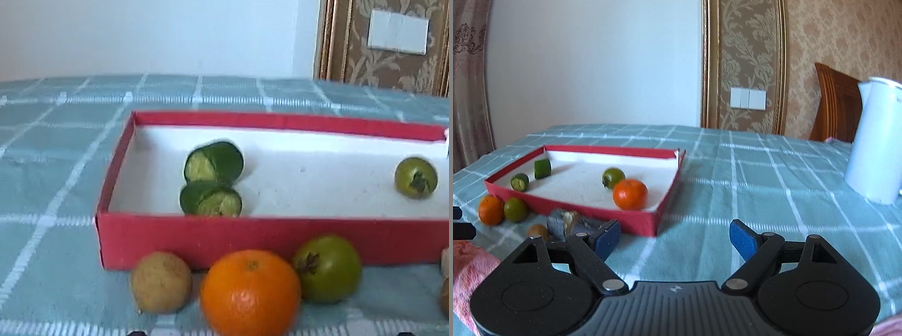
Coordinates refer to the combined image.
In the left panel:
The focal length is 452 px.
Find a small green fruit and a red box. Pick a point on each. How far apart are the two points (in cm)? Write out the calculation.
Small green fruit: at (415, 176), depth: about 32.2 cm
Red box: at (396, 243), depth: about 24.0 cm
Offset in the image plane: about 6.0 cm
Depth offset = 32.2 - 24.0 = 8.2 cm
Straight-line distance = sqrt(offset in the image plane^2 + depth offset^2) = sqrt(6.0^2 + 8.2^2) = 10.2 cm
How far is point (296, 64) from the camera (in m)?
0.969
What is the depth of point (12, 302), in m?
0.193
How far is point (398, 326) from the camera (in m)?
0.205
